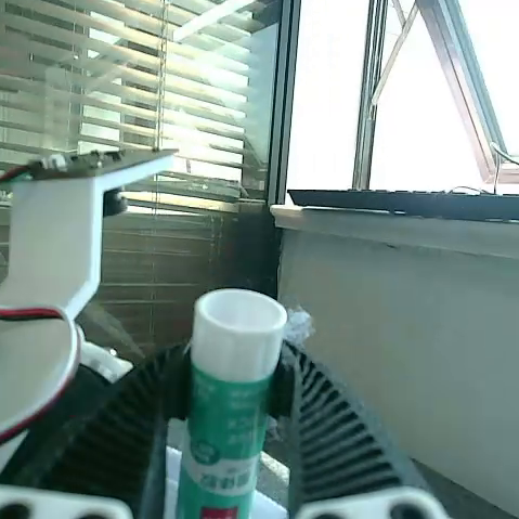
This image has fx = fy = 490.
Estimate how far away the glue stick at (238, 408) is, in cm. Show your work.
Real size ≈ 1.8 cm
Opposite edges: (189, 401), (267, 412)
Size in the image = sqrt((267 - 189)^2 + (412 - 401)^2) = 79 px
Depth = focal length * real size / size in the image = 490 * 1.8 / 79 = 11.2 cm
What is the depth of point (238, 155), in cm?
73.1
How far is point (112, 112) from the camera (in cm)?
62.5
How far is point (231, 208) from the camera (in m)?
0.733
